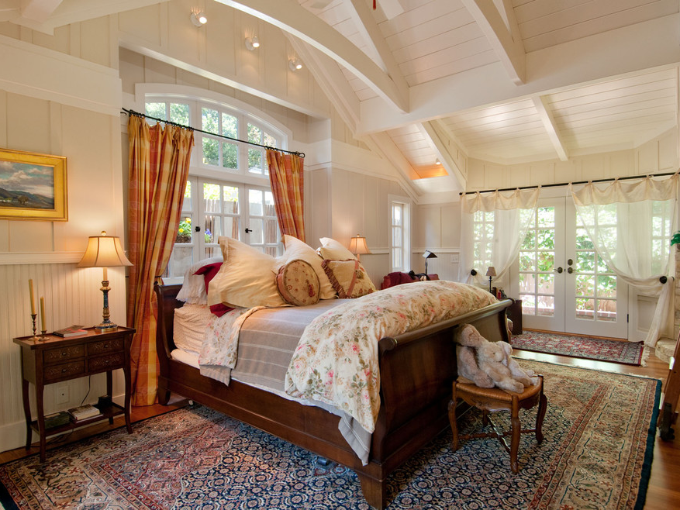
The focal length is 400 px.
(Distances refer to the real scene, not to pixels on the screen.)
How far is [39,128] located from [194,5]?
1.77 meters

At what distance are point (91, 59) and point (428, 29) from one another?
3023 millimetres

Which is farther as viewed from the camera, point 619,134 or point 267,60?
point 619,134

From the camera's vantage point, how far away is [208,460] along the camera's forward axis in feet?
7.72

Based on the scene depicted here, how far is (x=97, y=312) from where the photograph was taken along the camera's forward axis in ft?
9.58

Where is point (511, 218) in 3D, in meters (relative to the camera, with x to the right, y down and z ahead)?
(2.53, -0.53, 5.94)

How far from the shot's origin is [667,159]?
4860mm

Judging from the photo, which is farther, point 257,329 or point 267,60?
point 267,60

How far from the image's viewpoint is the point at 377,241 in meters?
5.73

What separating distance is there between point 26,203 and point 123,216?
0.74m

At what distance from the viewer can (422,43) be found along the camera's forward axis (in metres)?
4.15

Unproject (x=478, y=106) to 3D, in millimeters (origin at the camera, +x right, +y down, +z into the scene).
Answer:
(1442, -1543, 4174)

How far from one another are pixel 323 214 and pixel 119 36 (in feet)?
8.91

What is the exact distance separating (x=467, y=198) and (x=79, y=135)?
5123 mm

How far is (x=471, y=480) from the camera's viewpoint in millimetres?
2136

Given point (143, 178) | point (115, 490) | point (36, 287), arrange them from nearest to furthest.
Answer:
point (115, 490), point (36, 287), point (143, 178)

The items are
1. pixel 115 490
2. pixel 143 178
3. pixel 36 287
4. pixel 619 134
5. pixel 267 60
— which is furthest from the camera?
pixel 619 134

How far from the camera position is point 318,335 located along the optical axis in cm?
209

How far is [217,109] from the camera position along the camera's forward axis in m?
4.10

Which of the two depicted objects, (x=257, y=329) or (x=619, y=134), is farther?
(x=619, y=134)

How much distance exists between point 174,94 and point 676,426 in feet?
15.7

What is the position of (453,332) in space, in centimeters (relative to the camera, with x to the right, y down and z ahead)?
(73, 49, 256)

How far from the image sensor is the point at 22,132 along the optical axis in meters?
2.56
